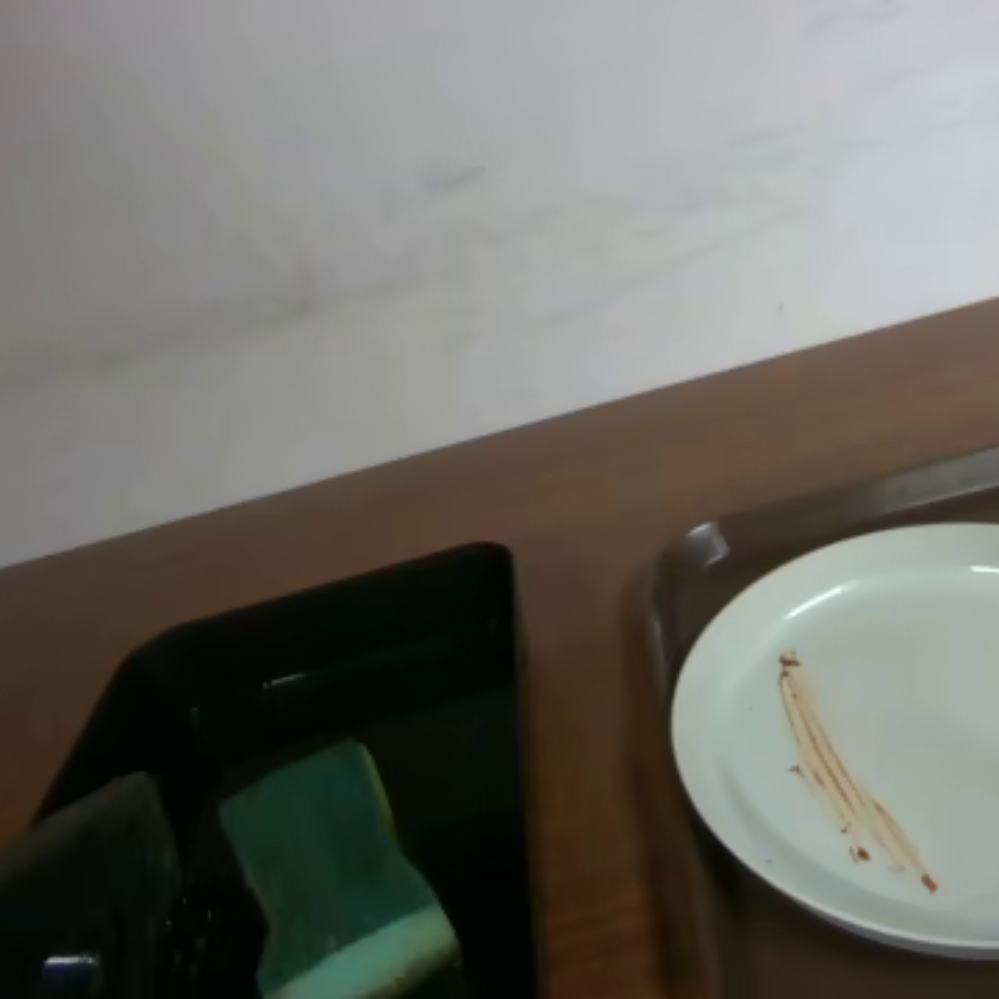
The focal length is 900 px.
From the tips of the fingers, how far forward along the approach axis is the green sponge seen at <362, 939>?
Approximately 10.7 centimetres.

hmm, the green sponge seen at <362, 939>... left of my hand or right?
Left.

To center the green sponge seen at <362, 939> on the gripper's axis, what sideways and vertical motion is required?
7.5 centimetres left, then 15.8 centimetres down.

